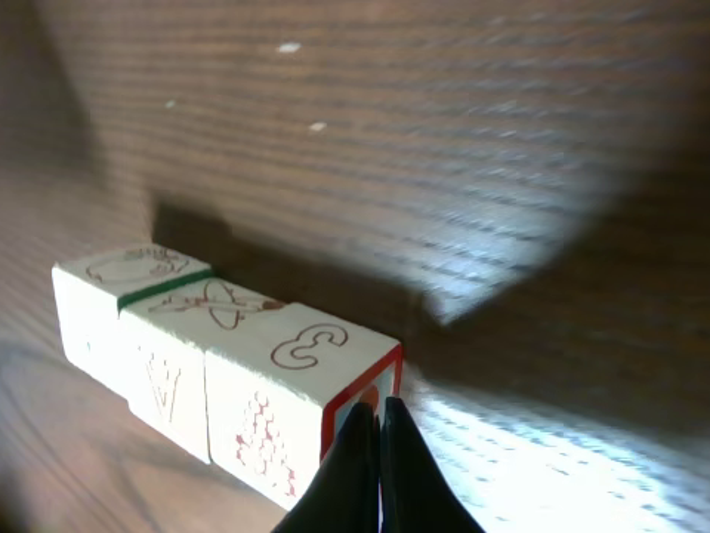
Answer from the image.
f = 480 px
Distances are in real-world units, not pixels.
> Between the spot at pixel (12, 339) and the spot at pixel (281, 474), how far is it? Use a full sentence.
In the real scene, the spot at pixel (281, 474) and the spot at pixel (12, 339) are separated by 21.4cm, point to point.
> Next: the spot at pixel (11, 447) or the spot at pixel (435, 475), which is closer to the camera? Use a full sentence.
For the spot at pixel (11, 447) versus the spot at pixel (435, 475), closer to the camera is the spot at pixel (435, 475).
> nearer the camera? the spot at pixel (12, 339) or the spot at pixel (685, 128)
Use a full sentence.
Of the two, the spot at pixel (12, 339) and the spot at pixel (685, 128), the one nearest the camera is the spot at pixel (685, 128).
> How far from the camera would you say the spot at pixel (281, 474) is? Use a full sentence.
Seen from the camera, the spot at pixel (281, 474) lies at a depth of 9.2cm.
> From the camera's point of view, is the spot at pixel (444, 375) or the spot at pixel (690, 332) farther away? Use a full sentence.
Between the spot at pixel (690, 332) and the spot at pixel (444, 375), the more distant from the lens is the spot at pixel (444, 375).
